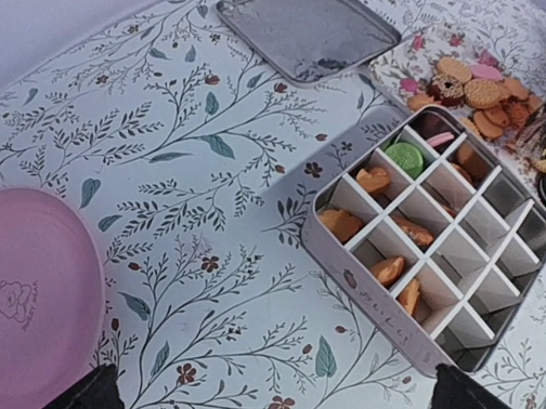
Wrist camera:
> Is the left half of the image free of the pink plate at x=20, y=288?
No
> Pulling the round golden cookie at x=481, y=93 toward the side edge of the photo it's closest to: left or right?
Right
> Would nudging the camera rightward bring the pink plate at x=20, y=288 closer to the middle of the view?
No
